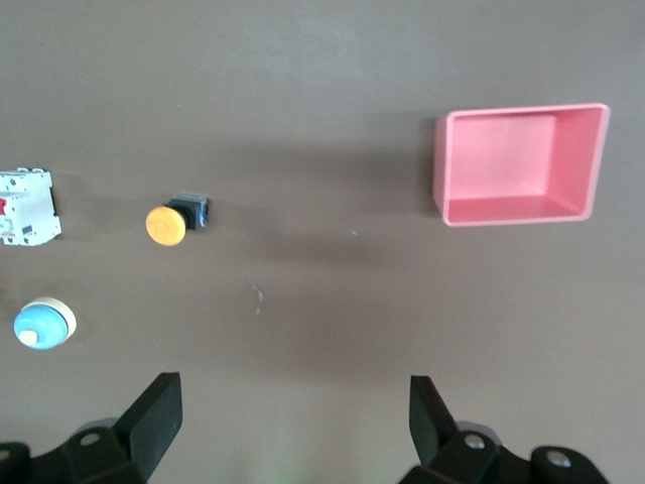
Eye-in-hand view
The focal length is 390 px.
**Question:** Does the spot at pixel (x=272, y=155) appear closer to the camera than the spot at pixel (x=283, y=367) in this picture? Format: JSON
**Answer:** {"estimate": true}

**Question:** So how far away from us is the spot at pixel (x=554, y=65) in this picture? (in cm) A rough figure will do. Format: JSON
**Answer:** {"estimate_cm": 40}

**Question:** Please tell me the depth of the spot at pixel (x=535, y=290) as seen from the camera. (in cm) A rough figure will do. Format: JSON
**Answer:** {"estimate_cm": 49}

